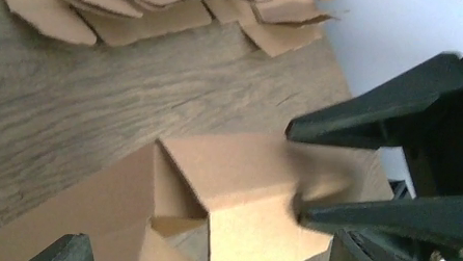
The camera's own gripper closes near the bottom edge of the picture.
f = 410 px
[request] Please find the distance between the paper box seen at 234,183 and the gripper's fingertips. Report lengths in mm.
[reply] 61 millimetres
